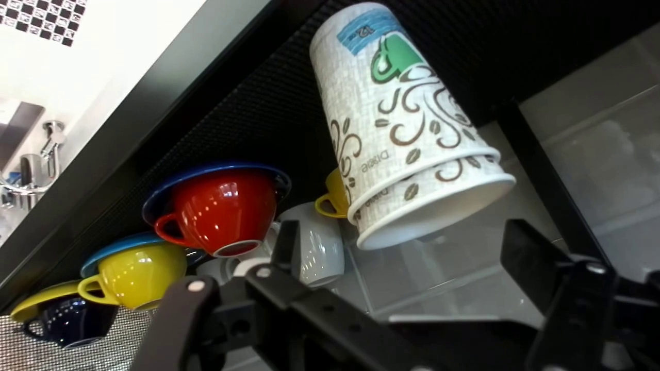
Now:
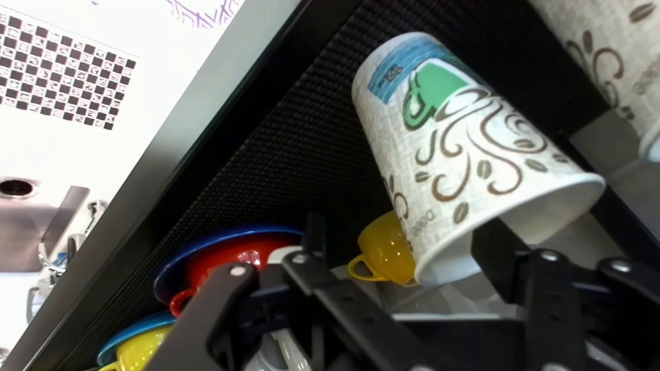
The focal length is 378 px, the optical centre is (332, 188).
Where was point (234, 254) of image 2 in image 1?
[216, 185]
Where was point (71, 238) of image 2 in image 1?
[24, 157]
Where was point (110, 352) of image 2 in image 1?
[93, 266]
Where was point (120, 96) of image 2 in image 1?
[81, 9]
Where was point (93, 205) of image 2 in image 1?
[48, 125]
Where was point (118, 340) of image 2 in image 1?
[100, 256]
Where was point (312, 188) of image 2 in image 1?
[290, 131]
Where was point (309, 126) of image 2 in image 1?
[295, 77]
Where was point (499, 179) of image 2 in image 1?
[445, 136]
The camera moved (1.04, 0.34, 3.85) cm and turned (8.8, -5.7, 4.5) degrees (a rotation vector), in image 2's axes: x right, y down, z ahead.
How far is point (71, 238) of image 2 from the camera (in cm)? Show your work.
Match in image 1: (24, 157)
Lens distortion: small
Without the rotation = (24, 157) rotated by (-8.8, 5.7, -4.5) degrees = (82, 237)
Disparity in x = 82 - 71 = 11 px
Pixels from centre = 82 - 332 = -250 px
Depth = (focal length * move right - pixels from centre * move ahead) / disparity = (378 * 1.04 - (-250) * 3.85) / 11 = (393.12 - (-962.5)) / 11 = 1355.62 / 11 = 123.2 cm
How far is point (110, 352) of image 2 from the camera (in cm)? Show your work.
Match in image 1: (93, 266)
Lens distortion: small
Without the rotation = (93, 266) rotated by (-8.8, 5.7, -4.5) degrees = (142, 340)
Disparity in x = 142 - 110 = 32 px
Pixels from centre = 142 - 332 = -190 px
Depth = (focal length * move right - pixels from centre * move ahead) / disparity = (378 * 1.04 - (-190) * 3.85) / 32 = (393.12 - (-731.5)) / 32 = 1124.62 / 32 = 35.1 cm
